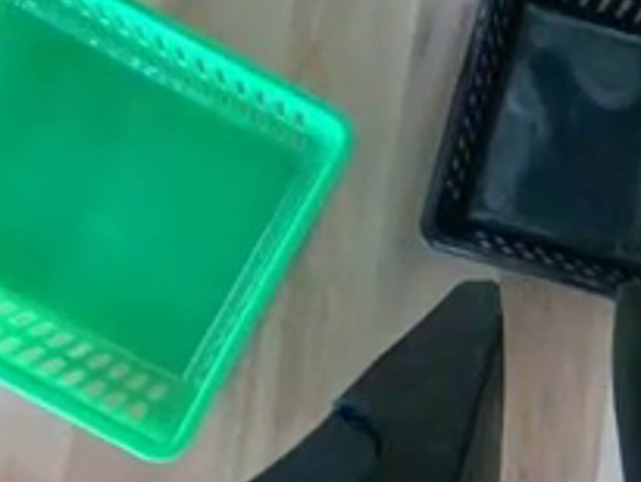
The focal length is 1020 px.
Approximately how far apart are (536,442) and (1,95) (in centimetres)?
22.1

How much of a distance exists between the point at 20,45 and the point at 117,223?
0.07 metres

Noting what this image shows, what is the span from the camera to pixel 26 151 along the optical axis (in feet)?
1.20

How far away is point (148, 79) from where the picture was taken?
0.36m

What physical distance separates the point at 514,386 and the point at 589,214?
0.07 metres

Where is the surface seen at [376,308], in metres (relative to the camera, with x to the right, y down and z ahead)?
(0.021, 0.023, 0.360)

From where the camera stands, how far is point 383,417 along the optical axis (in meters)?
0.07

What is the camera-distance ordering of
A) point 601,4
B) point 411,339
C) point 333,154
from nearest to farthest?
point 411,339, point 333,154, point 601,4

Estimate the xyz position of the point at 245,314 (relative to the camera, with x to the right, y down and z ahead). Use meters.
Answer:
(-0.020, 0.021, 0.306)

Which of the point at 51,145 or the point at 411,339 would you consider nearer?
the point at 411,339

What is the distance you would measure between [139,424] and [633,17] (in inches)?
8.33

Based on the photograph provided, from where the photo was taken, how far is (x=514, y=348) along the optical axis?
1.169ft

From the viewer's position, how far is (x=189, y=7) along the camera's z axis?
0.37 m

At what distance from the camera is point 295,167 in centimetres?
35.9

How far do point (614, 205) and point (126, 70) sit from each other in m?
0.18

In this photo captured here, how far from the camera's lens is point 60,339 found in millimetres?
350

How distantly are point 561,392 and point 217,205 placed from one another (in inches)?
5.40

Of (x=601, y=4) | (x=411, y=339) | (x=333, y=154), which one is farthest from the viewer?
(x=601, y=4)

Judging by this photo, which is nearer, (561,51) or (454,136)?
(454,136)

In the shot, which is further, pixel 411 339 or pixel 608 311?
pixel 608 311

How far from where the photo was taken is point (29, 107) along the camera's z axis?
366 millimetres

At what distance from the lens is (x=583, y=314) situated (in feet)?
1.17

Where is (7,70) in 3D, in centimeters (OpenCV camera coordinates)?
(-10.6, -6.0, 36.7)
